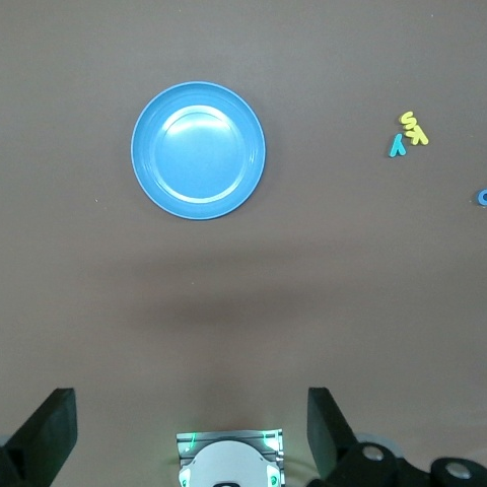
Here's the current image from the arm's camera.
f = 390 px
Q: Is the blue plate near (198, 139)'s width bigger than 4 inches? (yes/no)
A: yes
